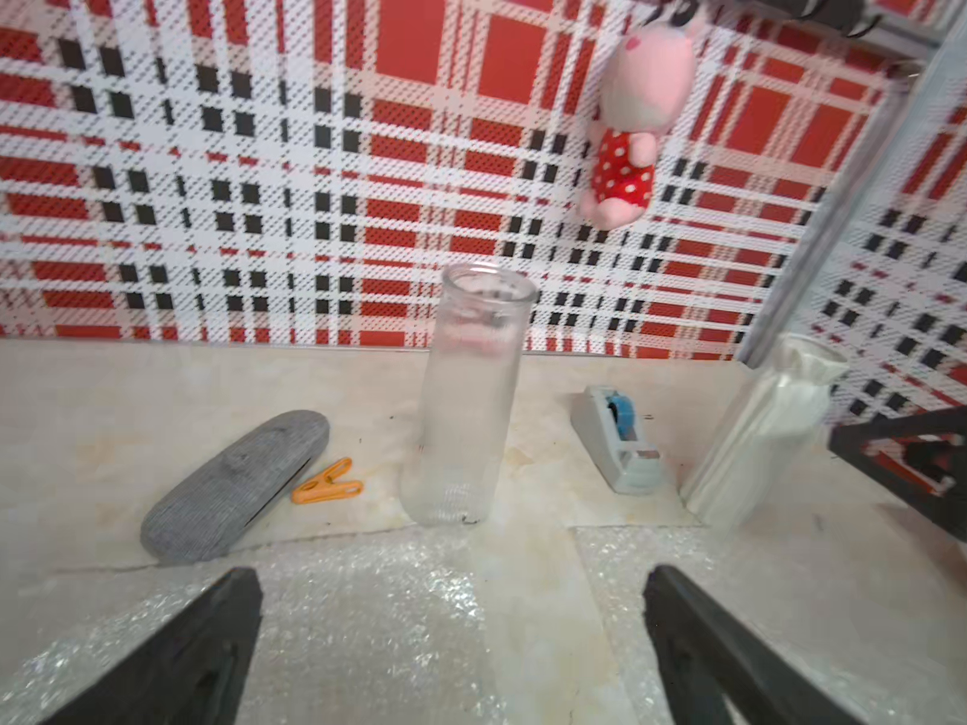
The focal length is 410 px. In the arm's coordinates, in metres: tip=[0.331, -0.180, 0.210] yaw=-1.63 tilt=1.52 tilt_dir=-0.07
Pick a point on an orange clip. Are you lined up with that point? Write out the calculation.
Orange clip: pixel (320, 489)
Going straight down, the gripper lands: below the image
Offset right in the image ~ -0.076 m
Offset up in the image ~ 0.194 m
Image right, in the arm's axes = (cos(yaw), sin(yaw)) = (cos(-1.63), sin(-1.63)) = (-0.059, -0.998)
Image up, in the arm's axes = (-sin(yaw), cos(yaw)) = (0.998, -0.059)
Move = offset right * image right + offset up * image up = -0.076 * (-0.059, -0.998) + 0.194 * (0.998, -0.059) = (0.198, 0.064) m
Goal = tip + move = (0.331, -0.180) + (0.198, 0.064) = (0.529, -0.116) m
Distance to move = sqrt(0.198**2 + 0.064**2) = 0.208 m
Lined up (within 0.02 m)? 0.208 >= 0.02, so no
